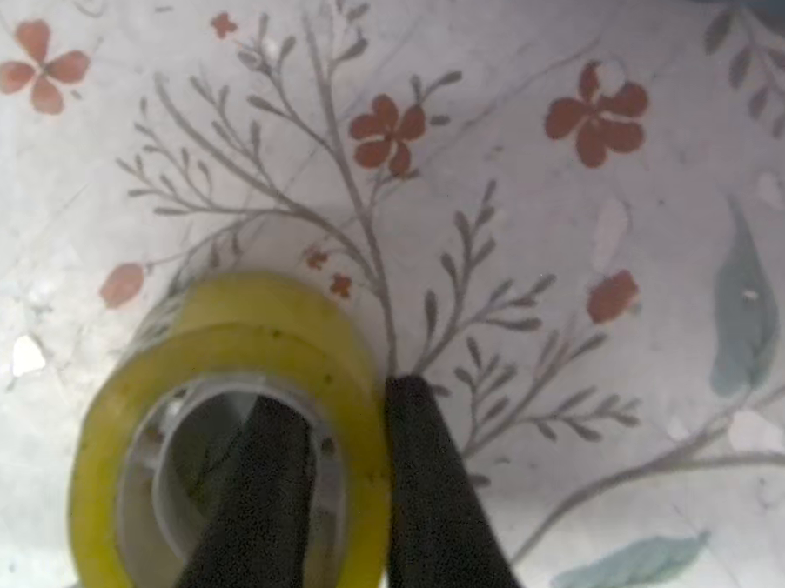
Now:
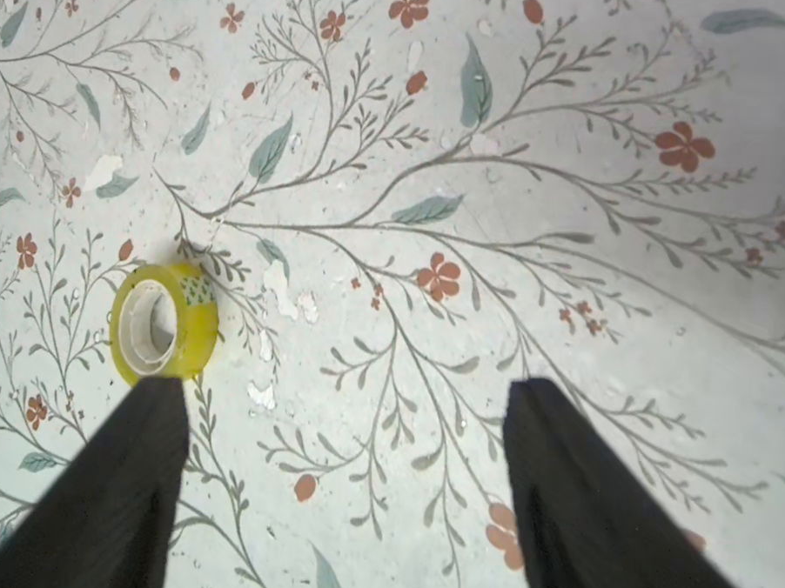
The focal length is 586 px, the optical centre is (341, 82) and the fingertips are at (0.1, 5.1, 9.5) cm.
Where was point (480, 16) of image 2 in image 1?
[762, 164]
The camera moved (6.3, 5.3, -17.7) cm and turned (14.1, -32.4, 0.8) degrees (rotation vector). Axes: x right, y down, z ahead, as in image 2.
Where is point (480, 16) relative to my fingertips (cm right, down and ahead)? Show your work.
Match in image 1: (762, 164)
Lens distortion: small
Without the rotation = (762, 164) rotated by (-14.1, 32.4, -0.8) degrees = (1986, 525)
Disparity in x = 1986 - 480 = 1506 px
Pixels from centre = 1986 - 341 = 1645 px
Depth = (focal length * move right - pixels from centre * move ahead) / disparity = (586 * 6.3 - 1645 * (-17.7)) / 1506 = (3691.8 - (-29116.5)) / 1506 = 32808.3 / 1506 = 21.8 cm
Right of the camera ≈ 5.2 cm
Down from the camera ≈ -2.3 cm
From the fingertips = (right, down, depth) - fingertips = (5.2, -2.3, 21.8) - (0.1, 5.1, 9.5) = (5.1, -7.4, 12.3) cm
Would closing now pinch that exact spot? no
